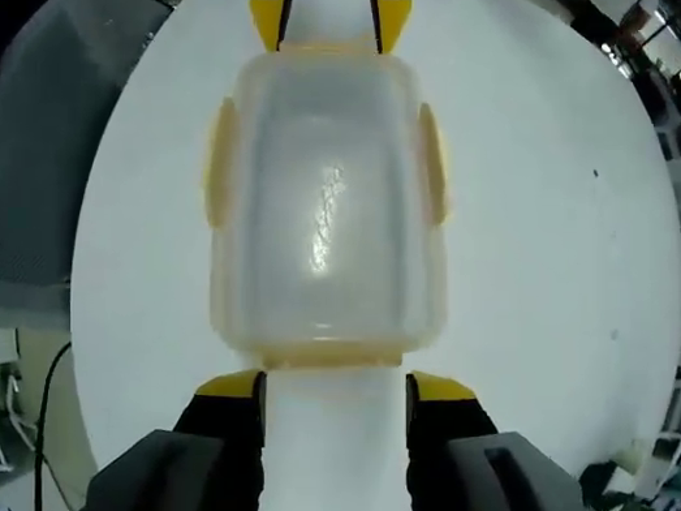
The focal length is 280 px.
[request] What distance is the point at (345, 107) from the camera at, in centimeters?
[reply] ~20.5 cm
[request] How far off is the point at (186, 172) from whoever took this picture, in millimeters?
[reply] ~187 mm
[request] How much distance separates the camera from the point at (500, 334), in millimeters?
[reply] ~192 mm
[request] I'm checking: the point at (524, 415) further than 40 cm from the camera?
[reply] no
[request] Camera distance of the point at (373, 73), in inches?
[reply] ~8.4 in
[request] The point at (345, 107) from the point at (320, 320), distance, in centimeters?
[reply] ~16.8 cm
